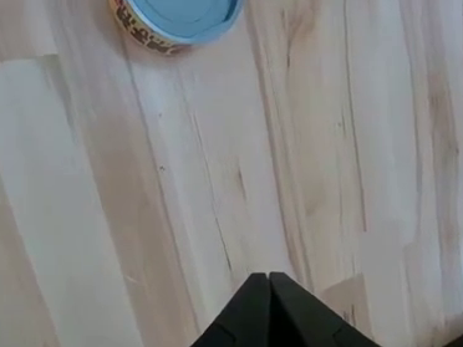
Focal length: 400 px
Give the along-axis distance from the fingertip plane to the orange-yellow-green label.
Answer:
Still 13.4 cm.
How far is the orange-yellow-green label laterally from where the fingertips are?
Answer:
It comes to 5.3 cm left.
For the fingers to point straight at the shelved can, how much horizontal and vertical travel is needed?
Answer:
Needs 4.0 cm left and 8.0 cm up to point at the shelved can.
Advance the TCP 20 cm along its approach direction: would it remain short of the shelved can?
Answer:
No
